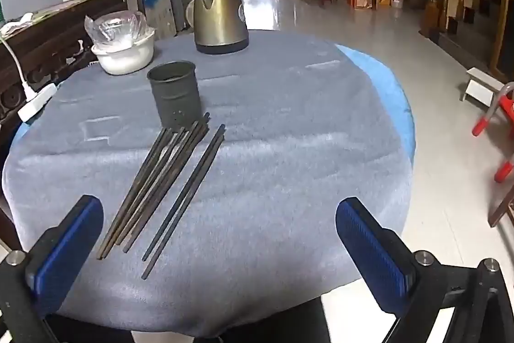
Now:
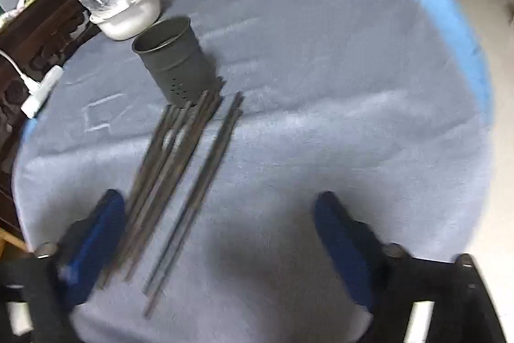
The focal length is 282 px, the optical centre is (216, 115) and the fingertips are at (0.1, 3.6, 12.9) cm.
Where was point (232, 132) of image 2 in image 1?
[217, 151]
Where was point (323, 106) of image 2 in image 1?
[286, 139]
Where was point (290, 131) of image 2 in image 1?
[260, 153]
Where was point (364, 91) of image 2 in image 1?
[316, 132]
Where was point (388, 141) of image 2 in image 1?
[331, 164]
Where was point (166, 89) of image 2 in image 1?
[165, 115]
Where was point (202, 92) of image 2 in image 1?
[194, 122]
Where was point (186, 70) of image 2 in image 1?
[185, 102]
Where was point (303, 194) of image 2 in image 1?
[269, 193]
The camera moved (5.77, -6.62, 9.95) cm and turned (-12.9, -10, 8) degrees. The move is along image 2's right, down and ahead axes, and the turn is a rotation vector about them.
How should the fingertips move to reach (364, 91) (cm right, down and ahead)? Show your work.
Match in image 1: (316, 132)
Lens distortion: too large to triangulate
Estimated depth ~ 30.1 cm
Right of the camera ~ 17.5 cm
Down from the camera ~ -2.9 cm
From the fingertips = (right, down, depth) - fingertips = (17.5, -2.9, 30.1) - (0.1, 3.6, 12.9) = (17.4, -6.5, 17.2) cm
Between the fingers? no
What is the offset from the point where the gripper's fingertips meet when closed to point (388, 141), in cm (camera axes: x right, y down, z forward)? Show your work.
Match in image 1: (331, 164)
Lens distortion: significant, but it mostly cancels in the depth
Corrected for the turn = (331, 164) rotated by (12.9, 10, -8) degrees = (394, 80)
Disparity in y = 80 - 141 = -61 px
Pixels from centre = 80 - 115 = -35 px
Depth = (focal length * move down - pixels from centre * move ahead) / disparity = (282 * (-6.62) - (-35) * 9.95) / (-61) = (-1866.84 - (-348.25)) / (-61) = -1518.59 / (-61) = 24.9 cm
Right of the camera ~ 17.6 cm
Down from the camera ~ 2.6 cm
From the fingertips = (right, down, depth) - fingertips = (17.6, 2.6, 24.9) - (0.1, 3.6, 12.9) = (17.5, -1.0, 12.0) cm
Between the fingers? no
